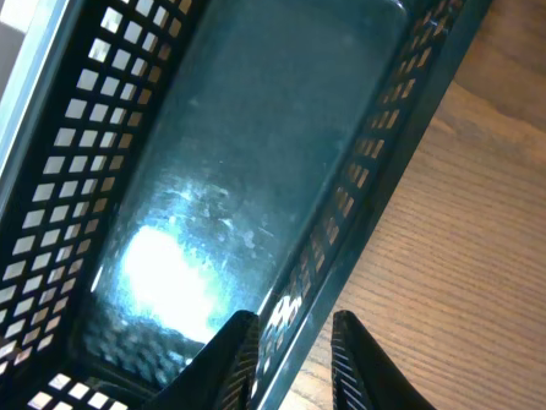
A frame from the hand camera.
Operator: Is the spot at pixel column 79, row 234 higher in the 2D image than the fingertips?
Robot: Yes.
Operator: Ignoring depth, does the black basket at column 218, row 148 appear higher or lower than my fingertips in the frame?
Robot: Higher.
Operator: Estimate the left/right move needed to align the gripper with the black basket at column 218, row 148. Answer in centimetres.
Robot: Left by 4.2 centimetres.
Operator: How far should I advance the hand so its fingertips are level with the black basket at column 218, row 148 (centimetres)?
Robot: 14.1 centimetres.
